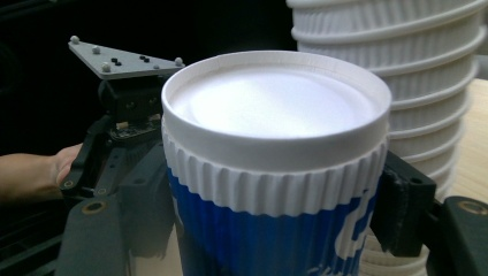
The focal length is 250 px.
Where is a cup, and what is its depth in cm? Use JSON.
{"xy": [275, 120], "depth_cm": 6.4}
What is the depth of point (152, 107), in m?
0.20
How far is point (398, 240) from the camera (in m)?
0.07
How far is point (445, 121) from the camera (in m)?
0.11
